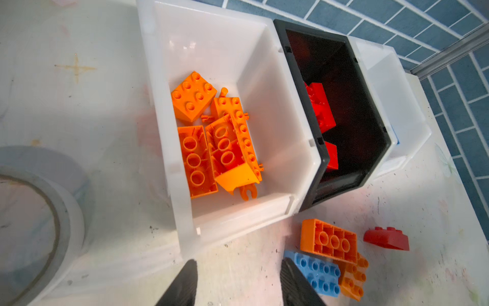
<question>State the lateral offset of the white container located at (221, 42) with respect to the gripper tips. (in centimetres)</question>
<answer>Left by 1.7cm</answer>
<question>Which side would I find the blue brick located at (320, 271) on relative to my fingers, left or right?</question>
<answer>Right</answer>
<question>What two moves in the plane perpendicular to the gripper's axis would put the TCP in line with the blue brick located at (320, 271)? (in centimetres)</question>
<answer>Right by 9.0cm, down by 9.6cm</answer>
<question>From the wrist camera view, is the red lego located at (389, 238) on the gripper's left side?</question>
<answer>No</answer>
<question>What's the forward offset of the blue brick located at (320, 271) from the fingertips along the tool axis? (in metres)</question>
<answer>0.056m</answer>
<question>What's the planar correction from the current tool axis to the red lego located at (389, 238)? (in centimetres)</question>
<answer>Right by 20.5cm, down by 10.1cm</answer>
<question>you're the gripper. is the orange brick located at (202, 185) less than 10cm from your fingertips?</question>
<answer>Yes</answer>
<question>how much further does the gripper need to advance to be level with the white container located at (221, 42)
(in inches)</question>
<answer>5.4in</answer>
